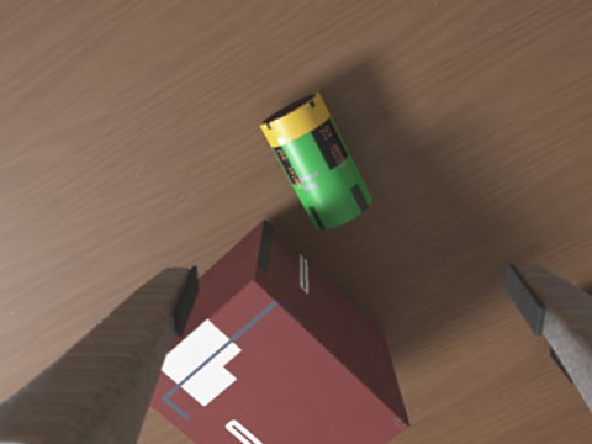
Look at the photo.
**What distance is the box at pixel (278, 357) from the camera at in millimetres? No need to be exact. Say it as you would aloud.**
two hundred fifty-six millimetres

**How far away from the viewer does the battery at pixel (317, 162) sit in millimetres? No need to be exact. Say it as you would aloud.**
two hundred seventy-six millimetres

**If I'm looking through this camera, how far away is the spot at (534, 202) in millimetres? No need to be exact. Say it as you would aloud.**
three hundred seventeen millimetres

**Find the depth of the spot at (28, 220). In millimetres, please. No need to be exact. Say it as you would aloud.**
three hundred twenty millimetres

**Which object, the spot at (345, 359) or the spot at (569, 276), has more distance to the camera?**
the spot at (569, 276)

